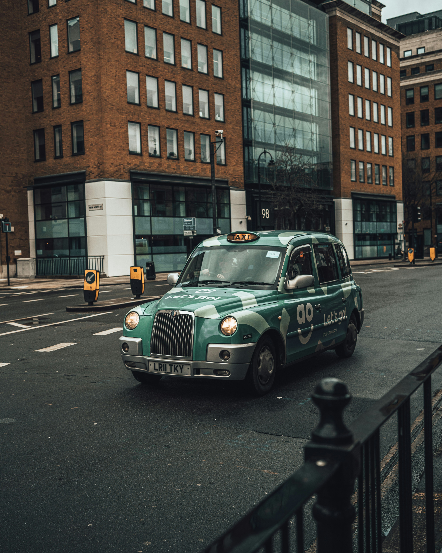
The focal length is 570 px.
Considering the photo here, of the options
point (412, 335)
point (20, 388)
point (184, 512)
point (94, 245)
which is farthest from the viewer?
point (94, 245)

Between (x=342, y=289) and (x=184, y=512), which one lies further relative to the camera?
(x=342, y=289)

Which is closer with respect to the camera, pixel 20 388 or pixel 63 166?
pixel 20 388

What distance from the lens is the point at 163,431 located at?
532 centimetres

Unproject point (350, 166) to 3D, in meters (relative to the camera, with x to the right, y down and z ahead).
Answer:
(12.36, -10.41, 54.44)

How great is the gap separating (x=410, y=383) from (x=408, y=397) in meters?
0.09

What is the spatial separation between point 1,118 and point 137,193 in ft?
32.6

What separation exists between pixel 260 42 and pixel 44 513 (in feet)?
150

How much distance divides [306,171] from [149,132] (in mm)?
17638

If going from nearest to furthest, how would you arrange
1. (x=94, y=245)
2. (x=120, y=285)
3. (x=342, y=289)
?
(x=342, y=289) → (x=120, y=285) → (x=94, y=245)

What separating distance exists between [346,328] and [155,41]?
32.0m

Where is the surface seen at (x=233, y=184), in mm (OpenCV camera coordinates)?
(880, -6622, 41188)

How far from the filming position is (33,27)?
3591cm

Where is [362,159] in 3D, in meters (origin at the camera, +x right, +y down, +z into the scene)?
(13.97, -11.47, 56.38)

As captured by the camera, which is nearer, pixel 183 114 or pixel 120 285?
pixel 120 285

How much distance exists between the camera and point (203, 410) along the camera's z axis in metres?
6.04

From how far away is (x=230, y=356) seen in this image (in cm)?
614

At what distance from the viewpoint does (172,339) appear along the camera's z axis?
6402 millimetres

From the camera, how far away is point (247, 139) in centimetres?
4353

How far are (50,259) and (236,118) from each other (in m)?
17.0

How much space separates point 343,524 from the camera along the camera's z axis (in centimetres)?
146

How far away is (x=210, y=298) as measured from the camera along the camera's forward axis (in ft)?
22.1

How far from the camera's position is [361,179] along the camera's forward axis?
2206 inches
